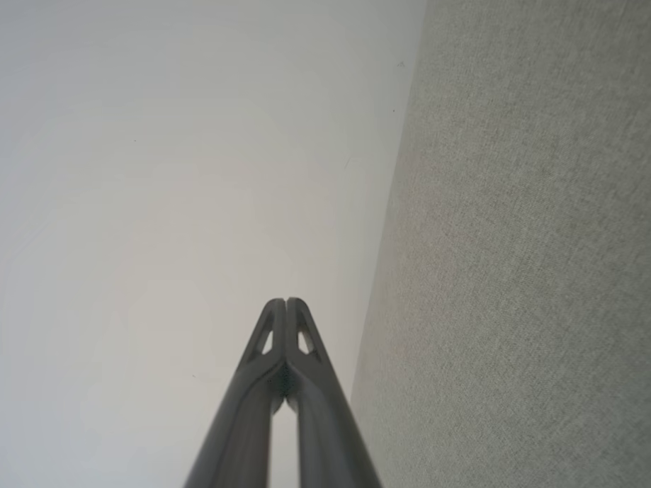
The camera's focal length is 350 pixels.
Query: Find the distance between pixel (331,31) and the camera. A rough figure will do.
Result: 50 centimeters
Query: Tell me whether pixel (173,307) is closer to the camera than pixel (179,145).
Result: no
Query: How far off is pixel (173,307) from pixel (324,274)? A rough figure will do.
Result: 31 centimeters
